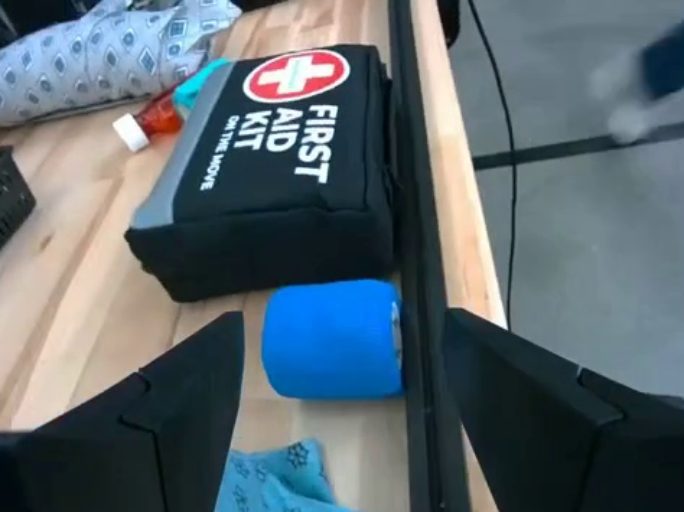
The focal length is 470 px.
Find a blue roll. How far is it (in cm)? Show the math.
Pixel: (334, 341)
Edges: (262, 344), (400, 337)
Apparent size = sqrt((400 - 262)^2 + (344 - 337)^2) = 138 px
Physical size: about 5.5 cm
Depth = focal length * physical size / apparent size = 470 * 5.5 / 138 = 18.7 cm
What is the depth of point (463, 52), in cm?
197.0
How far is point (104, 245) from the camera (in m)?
0.34
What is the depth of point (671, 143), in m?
1.36
